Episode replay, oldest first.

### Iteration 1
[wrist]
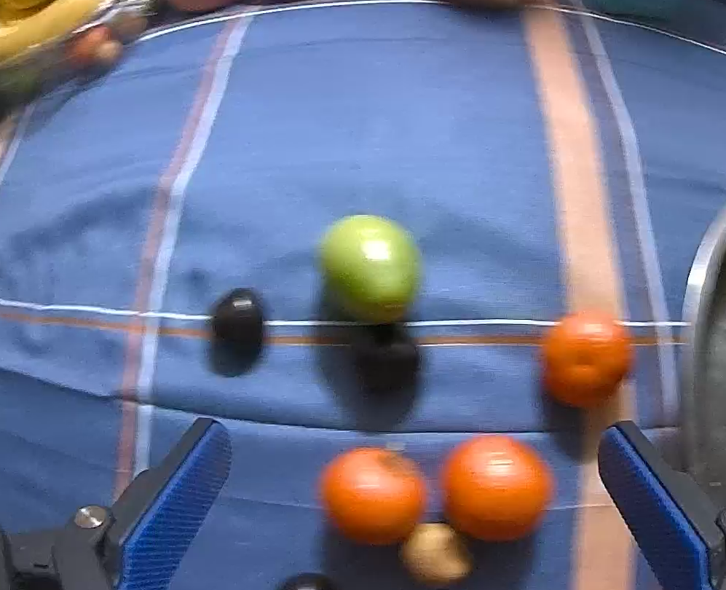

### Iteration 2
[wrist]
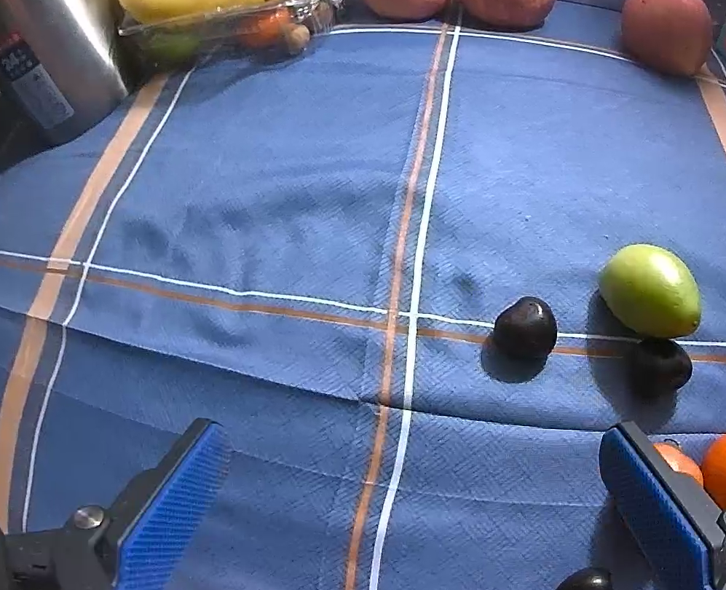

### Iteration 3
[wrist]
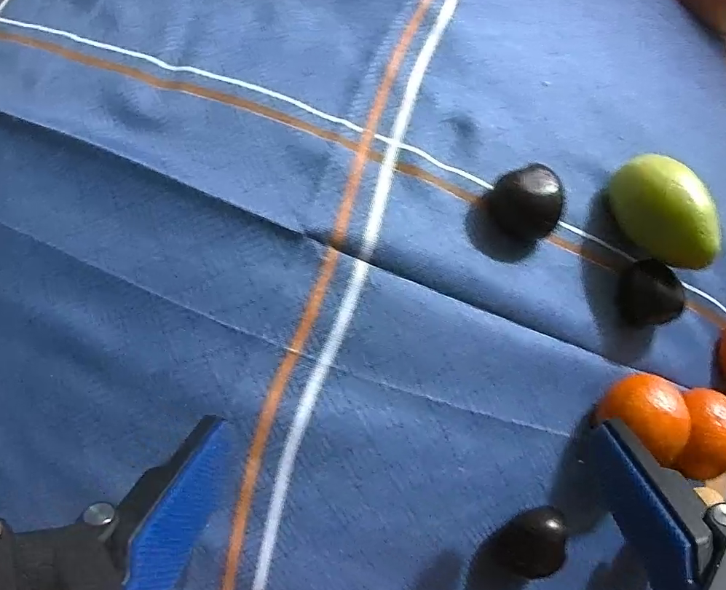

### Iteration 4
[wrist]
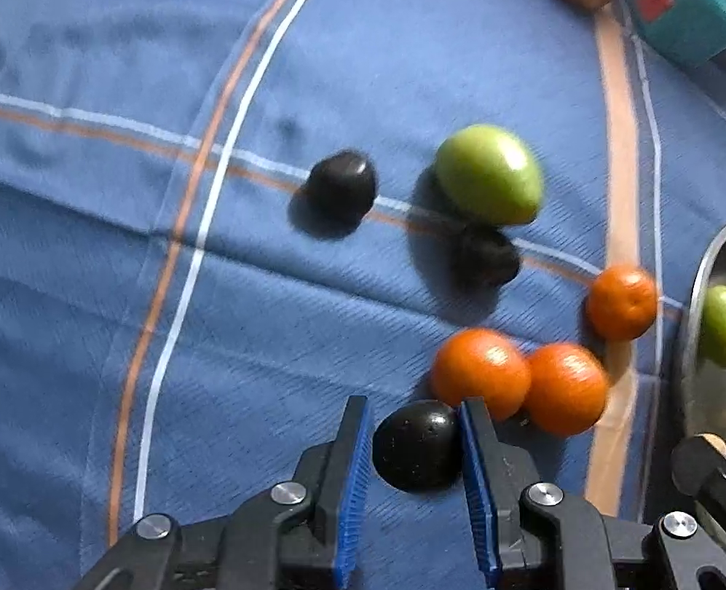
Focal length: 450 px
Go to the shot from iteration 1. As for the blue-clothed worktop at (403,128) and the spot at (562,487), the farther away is the blue-clothed worktop at (403,128).
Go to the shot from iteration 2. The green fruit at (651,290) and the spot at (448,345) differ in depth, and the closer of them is the green fruit at (651,290).
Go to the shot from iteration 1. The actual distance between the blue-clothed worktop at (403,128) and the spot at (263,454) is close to 7 inches.
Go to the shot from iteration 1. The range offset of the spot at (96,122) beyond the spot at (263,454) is 3 inches.
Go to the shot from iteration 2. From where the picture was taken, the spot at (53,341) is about 9 inches away.
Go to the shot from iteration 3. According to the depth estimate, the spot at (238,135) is 5 inches from the camera.
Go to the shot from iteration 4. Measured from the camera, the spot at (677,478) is 5 inches away.
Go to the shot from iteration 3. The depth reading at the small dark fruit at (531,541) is 5 inches.
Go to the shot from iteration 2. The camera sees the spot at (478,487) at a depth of 6 inches.
